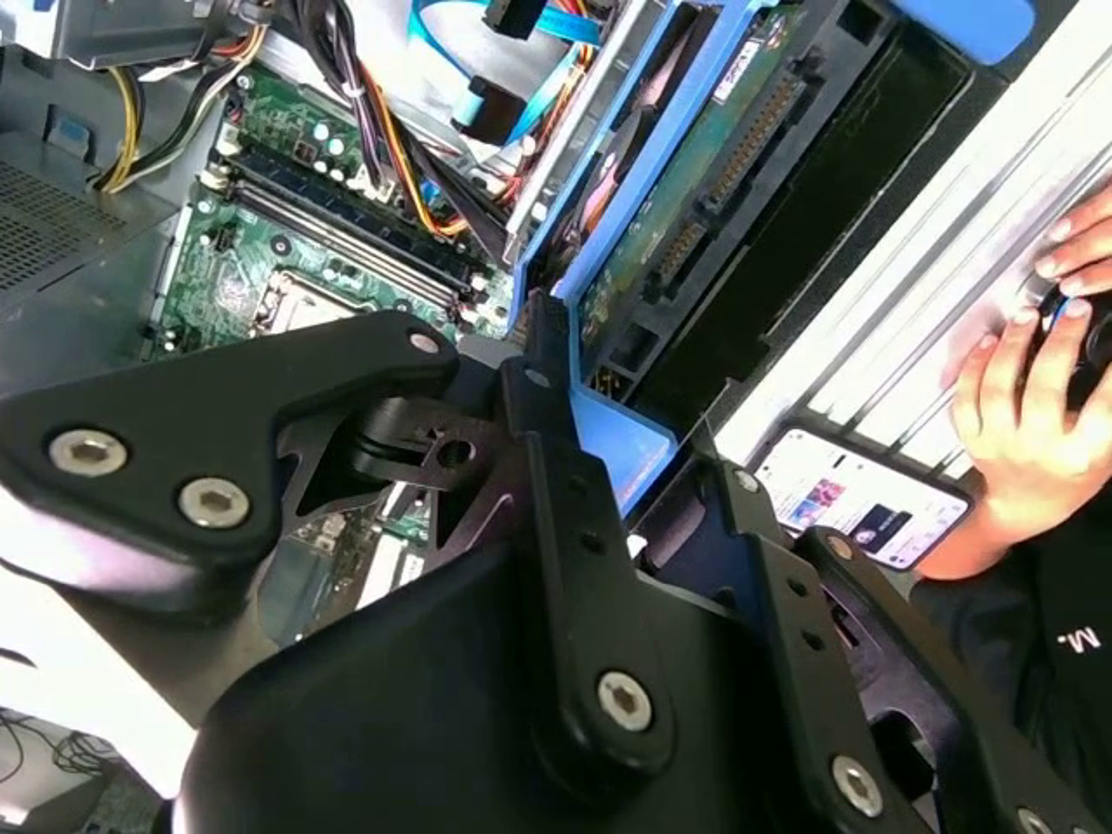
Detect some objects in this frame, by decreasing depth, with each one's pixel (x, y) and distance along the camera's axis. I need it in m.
1. smartphone: [893, 516], 0.489 m
2. green motherboard: [238, 268], 0.393 m
3. multicolored wire bundle: [127, 169], 0.350 m
4. multicolored wire bundle: [327, 26], 0.275 m
5. blue ribbon cable: [572, 28], 0.246 m
6. blue drive bracket: [635, 449], 0.136 m
7. green motherboard: [760, 54], 0.121 m

